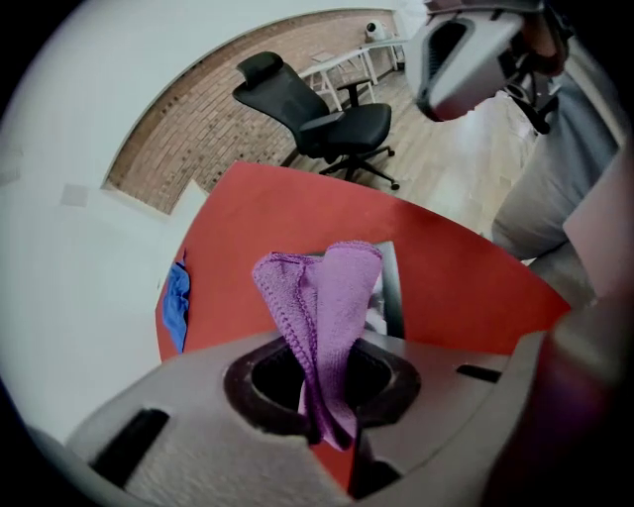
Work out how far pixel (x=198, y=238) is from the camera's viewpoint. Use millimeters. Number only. 397
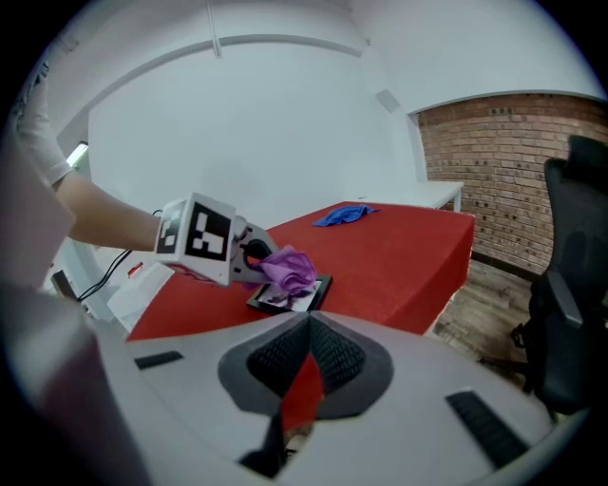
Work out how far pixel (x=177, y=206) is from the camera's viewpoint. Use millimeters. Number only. 113
